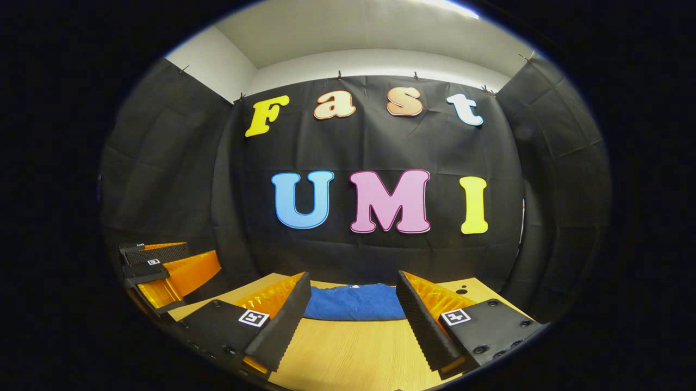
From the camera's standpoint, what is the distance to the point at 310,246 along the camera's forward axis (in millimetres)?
819

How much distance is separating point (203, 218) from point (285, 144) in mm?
671

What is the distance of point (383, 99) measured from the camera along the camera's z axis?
80.7 cm

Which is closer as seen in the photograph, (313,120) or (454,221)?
(454,221)

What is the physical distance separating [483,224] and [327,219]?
0.766m

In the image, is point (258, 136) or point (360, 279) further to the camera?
point (258, 136)

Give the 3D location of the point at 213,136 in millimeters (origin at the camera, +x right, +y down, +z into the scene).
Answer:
(-839, -451, 759)

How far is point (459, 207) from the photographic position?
26.94 inches

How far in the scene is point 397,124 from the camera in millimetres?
776

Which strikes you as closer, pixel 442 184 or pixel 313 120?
pixel 442 184

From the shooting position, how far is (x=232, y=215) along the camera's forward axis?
2.728 feet

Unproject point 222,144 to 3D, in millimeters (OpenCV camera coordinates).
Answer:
(-778, -387, 806)

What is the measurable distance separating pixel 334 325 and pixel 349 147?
84.2cm

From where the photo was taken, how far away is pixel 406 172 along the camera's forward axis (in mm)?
737

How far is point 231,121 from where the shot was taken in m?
0.846

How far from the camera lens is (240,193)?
2.905ft

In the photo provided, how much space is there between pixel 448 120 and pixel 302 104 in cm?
84.7
